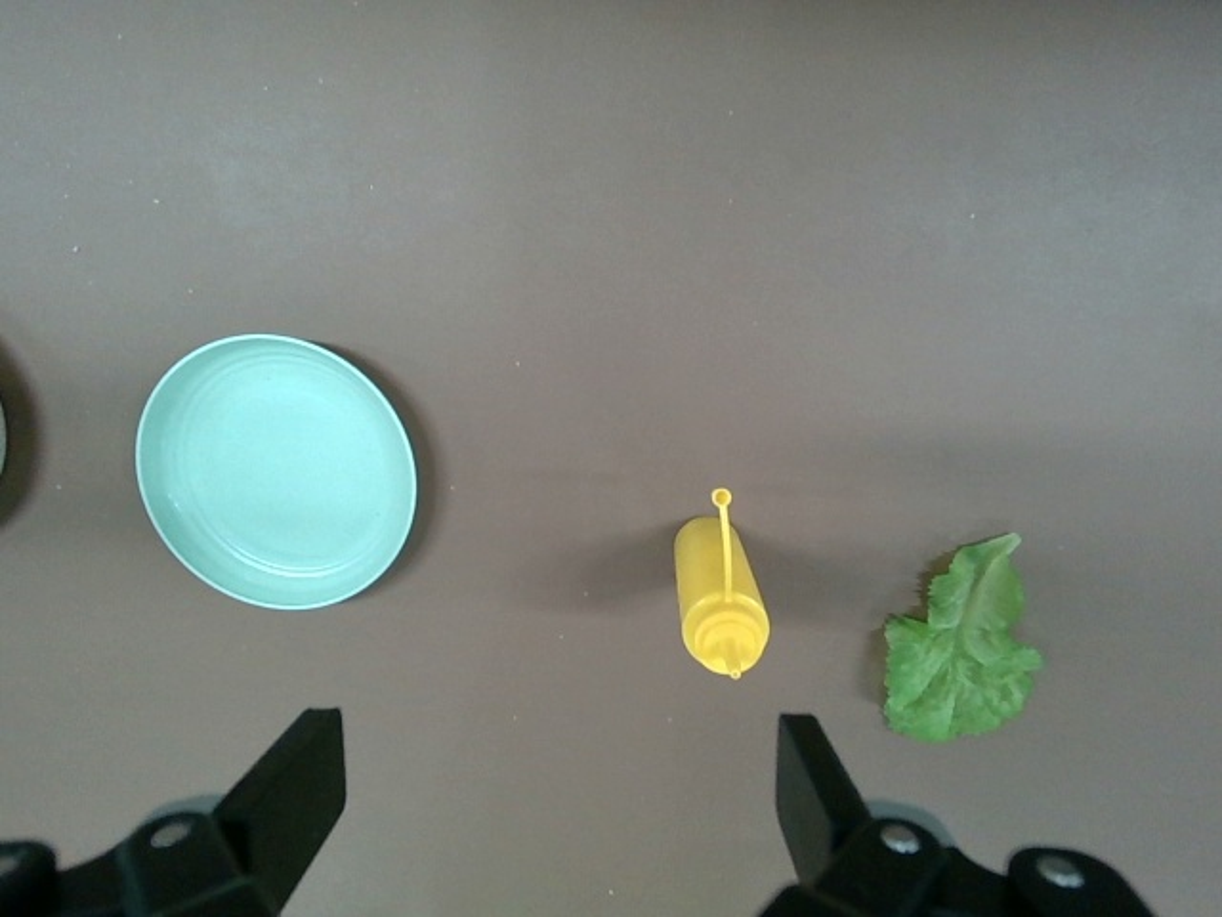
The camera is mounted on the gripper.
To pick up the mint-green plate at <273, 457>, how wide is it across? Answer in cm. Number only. 19.7
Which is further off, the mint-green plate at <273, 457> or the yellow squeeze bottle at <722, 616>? mint-green plate
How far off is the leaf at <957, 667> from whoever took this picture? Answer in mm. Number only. 546
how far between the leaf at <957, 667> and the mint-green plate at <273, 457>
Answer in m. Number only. 0.524
